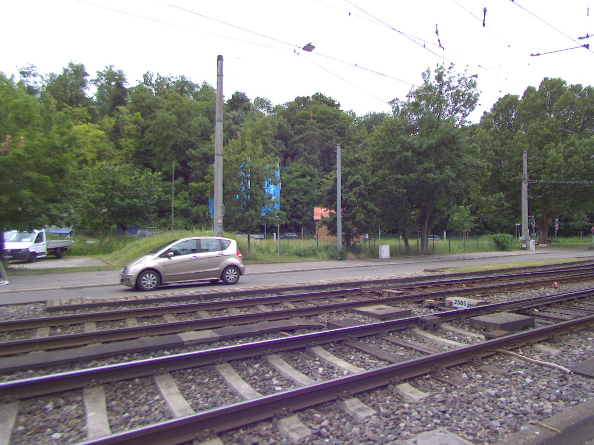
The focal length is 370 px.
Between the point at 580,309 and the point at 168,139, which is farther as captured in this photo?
the point at 168,139

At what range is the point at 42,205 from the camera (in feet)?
53.1

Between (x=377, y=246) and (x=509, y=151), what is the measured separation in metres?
34.5

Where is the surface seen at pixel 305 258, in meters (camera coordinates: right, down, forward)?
(0.55, 2.16, 22.58)

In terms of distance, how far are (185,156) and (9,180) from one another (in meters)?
52.8

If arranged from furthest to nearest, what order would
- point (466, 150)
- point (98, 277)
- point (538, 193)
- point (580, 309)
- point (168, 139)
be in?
point (168, 139), point (538, 193), point (466, 150), point (98, 277), point (580, 309)

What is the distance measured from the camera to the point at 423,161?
24924mm

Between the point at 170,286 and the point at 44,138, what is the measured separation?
9.92m

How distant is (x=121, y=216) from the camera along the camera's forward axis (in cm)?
3471

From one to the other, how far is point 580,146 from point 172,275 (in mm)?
50089

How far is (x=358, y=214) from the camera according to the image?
2551 cm

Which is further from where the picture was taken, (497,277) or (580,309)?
(497,277)

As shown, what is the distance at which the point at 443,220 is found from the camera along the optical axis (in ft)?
236

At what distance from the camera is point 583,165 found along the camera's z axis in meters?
43.3

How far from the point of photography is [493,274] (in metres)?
13.0

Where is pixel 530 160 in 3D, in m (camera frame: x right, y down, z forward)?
(30.29, -7.78, 47.38)

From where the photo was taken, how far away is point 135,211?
36532 mm

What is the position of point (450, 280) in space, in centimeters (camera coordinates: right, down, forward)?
(485, 176, 1149)

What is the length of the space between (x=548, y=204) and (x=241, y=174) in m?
51.5

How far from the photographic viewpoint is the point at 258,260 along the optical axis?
12671mm

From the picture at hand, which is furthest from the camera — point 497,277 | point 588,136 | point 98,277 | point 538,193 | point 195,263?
point 538,193

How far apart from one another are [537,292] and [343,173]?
20018 millimetres

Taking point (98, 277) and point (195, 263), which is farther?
point (98, 277)
